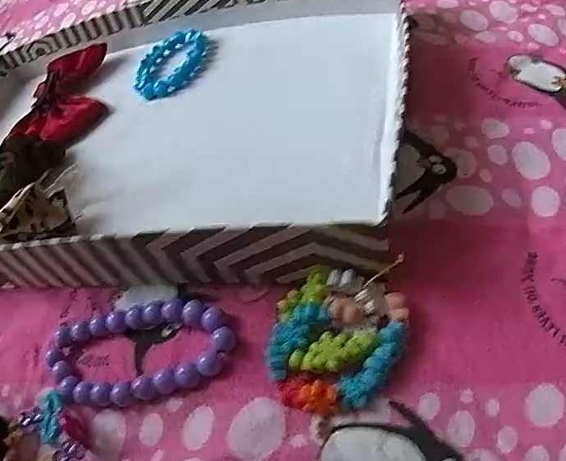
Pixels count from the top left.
Which of these two is further from the camera: point column 441, row 71, point column 200, row 254?
Answer: point column 441, row 71
How far does the camera sit from point column 46, row 298 (metres)? Round it. Digits only.
Answer: 0.23
I need the actual distance from point column 325, row 243 to point column 441, row 71, not the on-screen one. [metres] Round it. Digits only.
Answer: 0.16
Let me check the distance from point column 46, row 298 to point column 84, row 266. [metres] Round it. Digits only.
Answer: 0.04
Please report the distance between the lens and point column 325, row 243. [metres] Round it. Digits only.
Answer: 0.17
Can you tell how far point column 84, row 266 is from the camera (metres)? Round it. Digits only.
Answer: 0.20
What is the depth value of point column 189, row 130 (metres)? Round it. Digits only.
Answer: 0.28
What's the depth to point column 63, row 225 (metres)? Round it. Digits only.
Answer: 0.23
